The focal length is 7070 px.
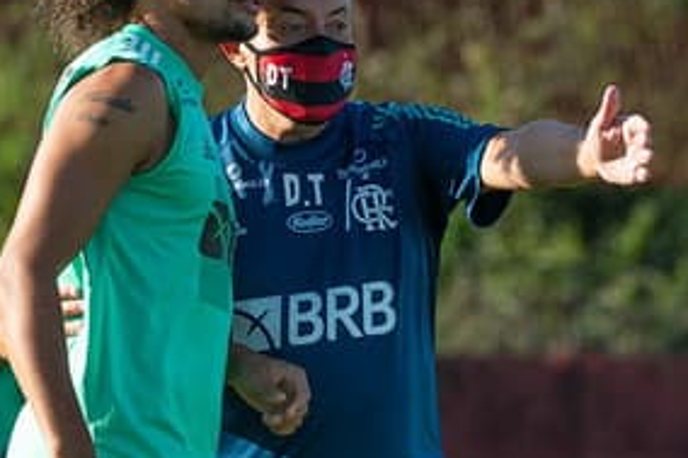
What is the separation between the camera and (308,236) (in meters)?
14.6

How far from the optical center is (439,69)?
7665 cm

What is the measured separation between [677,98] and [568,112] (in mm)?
1389

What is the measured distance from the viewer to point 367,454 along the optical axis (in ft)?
47.7

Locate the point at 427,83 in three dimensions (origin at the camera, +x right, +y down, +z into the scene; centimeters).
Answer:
(89, -155, 7559)

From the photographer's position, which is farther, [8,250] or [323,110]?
[323,110]

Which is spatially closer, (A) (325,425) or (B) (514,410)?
(A) (325,425)

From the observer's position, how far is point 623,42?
75984mm

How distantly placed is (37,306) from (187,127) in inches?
27.2

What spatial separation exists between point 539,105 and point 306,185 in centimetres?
6020

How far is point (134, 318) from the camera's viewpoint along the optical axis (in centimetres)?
1210

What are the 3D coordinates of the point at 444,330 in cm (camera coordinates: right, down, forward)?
(93, 94, 6532)

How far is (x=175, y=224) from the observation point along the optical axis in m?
12.2

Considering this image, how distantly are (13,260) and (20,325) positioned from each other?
14 cm

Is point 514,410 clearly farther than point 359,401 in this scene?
Yes

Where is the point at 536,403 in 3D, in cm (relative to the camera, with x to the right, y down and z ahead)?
(174, 157, 6382)

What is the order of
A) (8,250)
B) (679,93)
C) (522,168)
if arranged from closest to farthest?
1. (8,250)
2. (522,168)
3. (679,93)

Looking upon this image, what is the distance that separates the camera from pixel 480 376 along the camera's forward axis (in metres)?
64.0

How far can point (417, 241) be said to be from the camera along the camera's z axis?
585 inches

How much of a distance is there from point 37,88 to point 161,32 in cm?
6350

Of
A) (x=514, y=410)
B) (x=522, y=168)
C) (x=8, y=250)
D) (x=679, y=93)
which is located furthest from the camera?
(x=679, y=93)

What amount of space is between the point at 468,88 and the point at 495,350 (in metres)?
12.1

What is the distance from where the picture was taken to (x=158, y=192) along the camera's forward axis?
39.9 ft
